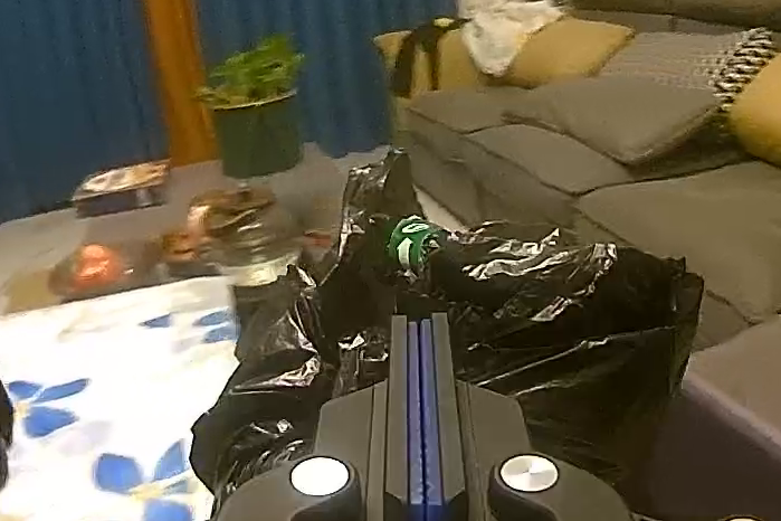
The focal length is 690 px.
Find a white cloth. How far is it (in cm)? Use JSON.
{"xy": [497, 28], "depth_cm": 262.3}
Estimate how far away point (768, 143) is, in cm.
148.0
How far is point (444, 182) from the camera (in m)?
2.370
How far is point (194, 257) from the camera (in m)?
1.226
